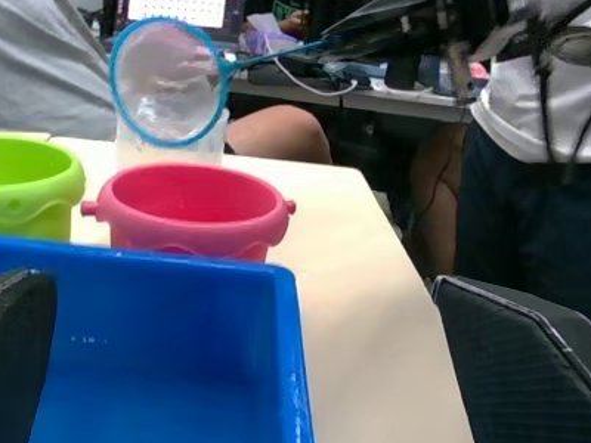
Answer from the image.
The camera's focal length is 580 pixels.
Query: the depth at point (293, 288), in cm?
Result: 29.0 centimetres
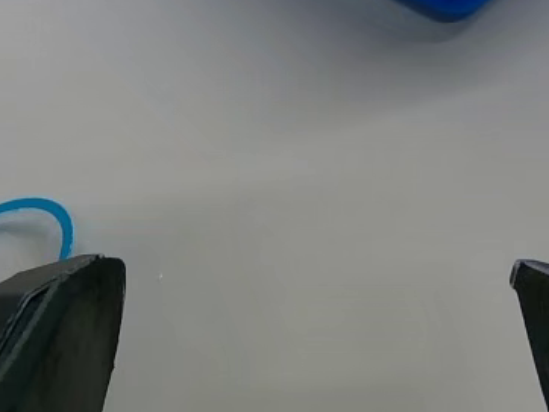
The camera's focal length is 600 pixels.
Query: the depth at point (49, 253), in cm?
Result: 20.5 centimetres
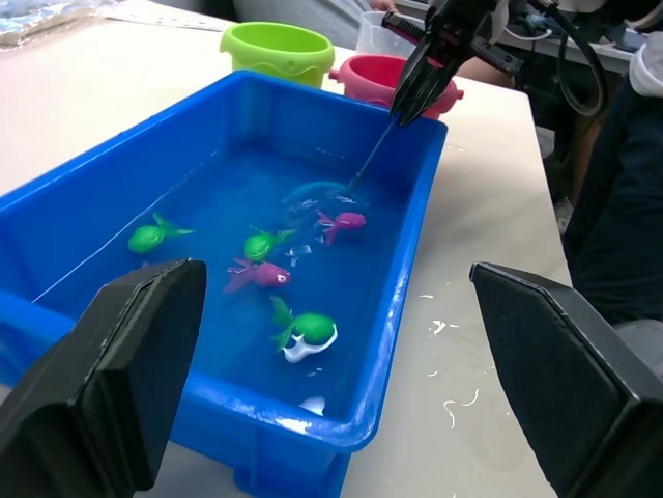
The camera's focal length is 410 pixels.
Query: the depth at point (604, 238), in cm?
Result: 85.8 centimetres
